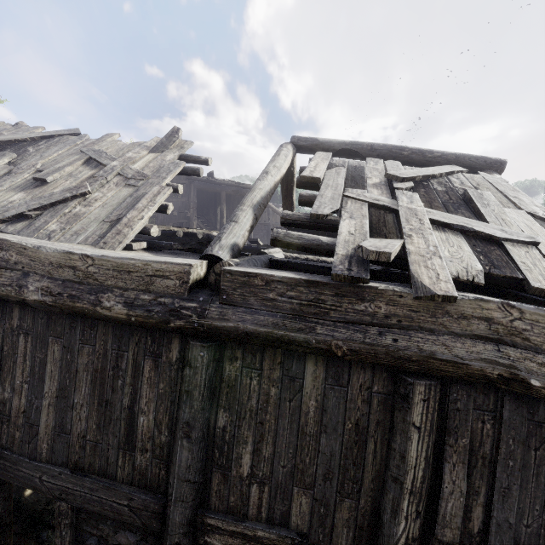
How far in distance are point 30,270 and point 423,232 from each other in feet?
16.8

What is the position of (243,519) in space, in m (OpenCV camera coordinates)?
(-0.33, 2.88, 3.19)

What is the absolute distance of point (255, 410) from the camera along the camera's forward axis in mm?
3090

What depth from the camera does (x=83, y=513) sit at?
361cm

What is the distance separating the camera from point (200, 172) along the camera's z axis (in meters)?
6.61

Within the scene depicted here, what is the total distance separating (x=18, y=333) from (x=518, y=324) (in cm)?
589

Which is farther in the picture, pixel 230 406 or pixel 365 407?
pixel 230 406

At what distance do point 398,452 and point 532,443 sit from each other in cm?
125

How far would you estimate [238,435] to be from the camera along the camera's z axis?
10.3 ft

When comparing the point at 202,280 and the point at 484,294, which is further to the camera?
the point at 484,294

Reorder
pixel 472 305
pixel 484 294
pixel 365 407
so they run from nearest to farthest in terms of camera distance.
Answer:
pixel 472 305 → pixel 365 407 → pixel 484 294

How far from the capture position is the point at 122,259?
3.31 metres

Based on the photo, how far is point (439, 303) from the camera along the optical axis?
8.80ft

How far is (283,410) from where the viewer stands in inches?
120

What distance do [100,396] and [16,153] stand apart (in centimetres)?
735

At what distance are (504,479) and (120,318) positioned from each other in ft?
14.4

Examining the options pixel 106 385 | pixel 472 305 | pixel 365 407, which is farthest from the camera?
pixel 106 385

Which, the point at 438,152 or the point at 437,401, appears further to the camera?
the point at 438,152

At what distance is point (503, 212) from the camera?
4.02m

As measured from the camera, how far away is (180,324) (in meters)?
3.14

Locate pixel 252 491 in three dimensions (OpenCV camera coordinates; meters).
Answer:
(-0.23, 2.54, 3.15)

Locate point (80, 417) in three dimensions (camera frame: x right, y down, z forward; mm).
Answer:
(-2506, 1895, 3557)

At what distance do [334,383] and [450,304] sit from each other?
142 cm
